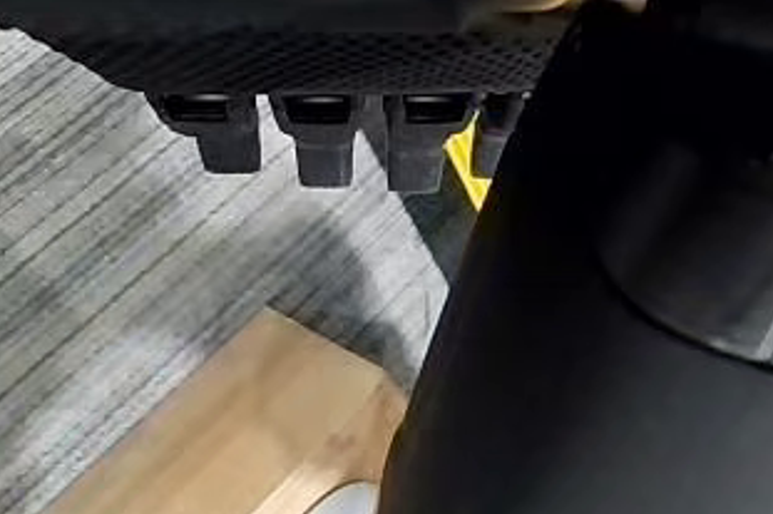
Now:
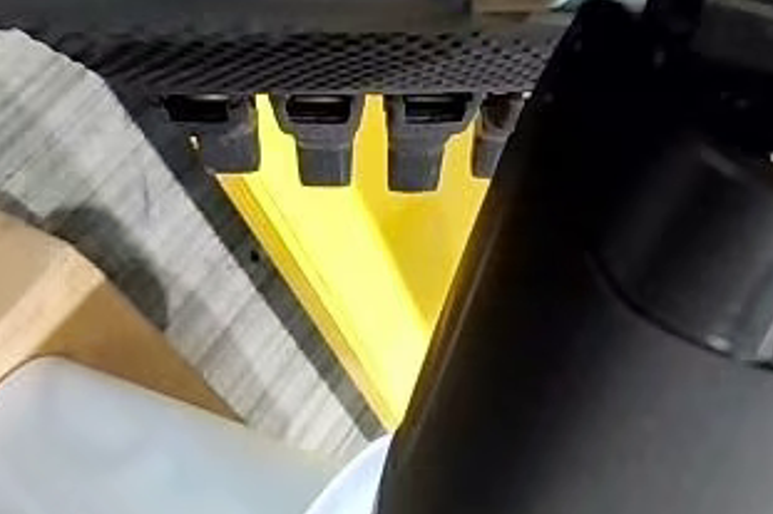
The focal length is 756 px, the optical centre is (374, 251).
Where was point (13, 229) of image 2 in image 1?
[325, 351]
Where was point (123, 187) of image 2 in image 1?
[408, 305]
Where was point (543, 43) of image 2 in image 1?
on the gripper
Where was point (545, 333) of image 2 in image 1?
on the gripper
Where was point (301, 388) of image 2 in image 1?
out of view
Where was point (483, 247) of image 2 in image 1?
on the gripper
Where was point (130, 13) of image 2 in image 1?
on the gripper
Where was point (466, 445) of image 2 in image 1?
on the gripper
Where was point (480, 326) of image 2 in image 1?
on the gripper
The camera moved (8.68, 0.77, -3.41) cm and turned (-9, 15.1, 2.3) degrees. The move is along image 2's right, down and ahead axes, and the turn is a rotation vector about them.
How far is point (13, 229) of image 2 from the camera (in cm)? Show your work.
Same point in image 1: (325, 351)
Lens distortion: small
Corrected for the turn = (325, 351) rotated by (9, -15.1, -2.3) degrees = (119, 239)
Disparity in x = 119 - 13 = 106 px
Pixels from centre = 119 - 374 = -255 px
Depth = (focal length · move right - pixels from centre · move ahead) / disparity = (756 · 8.68 - (-255) · (-3.41)) / 106 = (6562.08 - 869.55) / 106 = 5692.53 / 106 = 53.7 cm
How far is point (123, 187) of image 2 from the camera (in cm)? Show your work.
Same point in image 1: (408, 305)
Lens distortion: small
Corrected for the turn = (408, 305) rotated by (9, -15.1, -2.3) degrees = (205, 188)
Disparity in x = 205 - 123 = 82 px
Pixels from centre = 205 - 374 = -169 px
Depth = (focal length · move right - pixels from centre · move ahead) / disparity = (756 · 8.68 - (-169) · (-3.41)) / 82 = (6562.08 - 576.29) / 82 = 5985.79 / 82 = 73.0 cm
